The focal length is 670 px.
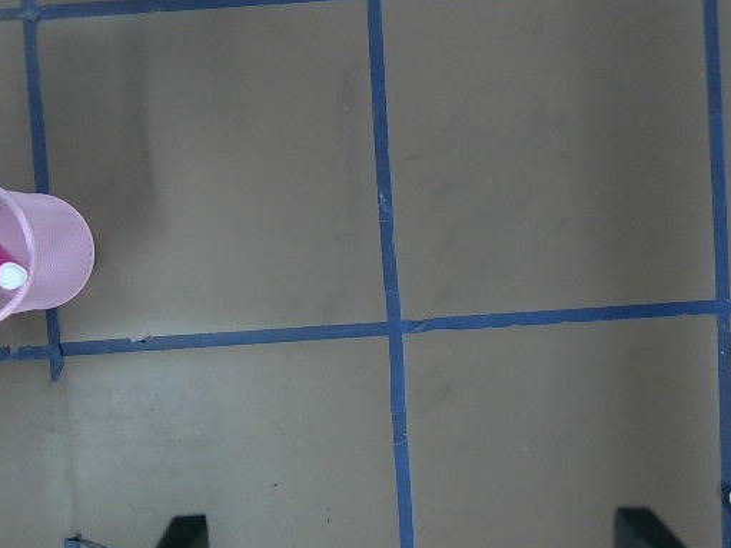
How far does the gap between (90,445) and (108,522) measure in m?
0.059

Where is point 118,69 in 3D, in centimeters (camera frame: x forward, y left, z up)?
(47.0, 17.4, 14.4)

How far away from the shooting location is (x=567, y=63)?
18.68 inches

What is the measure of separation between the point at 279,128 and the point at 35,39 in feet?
0.600

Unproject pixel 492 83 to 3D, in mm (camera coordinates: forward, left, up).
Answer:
(474, -90, 135)

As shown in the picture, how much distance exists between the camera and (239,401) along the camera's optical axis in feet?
1.579

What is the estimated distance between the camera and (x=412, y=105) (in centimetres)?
47.4

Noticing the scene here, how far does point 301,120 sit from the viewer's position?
47.3cm

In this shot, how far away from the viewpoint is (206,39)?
47.0cm

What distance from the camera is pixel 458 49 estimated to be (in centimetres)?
47.3

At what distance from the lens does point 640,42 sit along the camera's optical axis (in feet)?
1.556

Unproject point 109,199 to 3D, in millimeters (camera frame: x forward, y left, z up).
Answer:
(474, 183, 53)

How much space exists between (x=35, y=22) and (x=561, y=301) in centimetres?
42.3

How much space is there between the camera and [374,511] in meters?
0.486

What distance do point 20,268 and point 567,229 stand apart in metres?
0.355

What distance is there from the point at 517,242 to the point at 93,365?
0.318 m

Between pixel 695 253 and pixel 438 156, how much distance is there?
0.198 meters

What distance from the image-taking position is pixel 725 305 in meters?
0.483
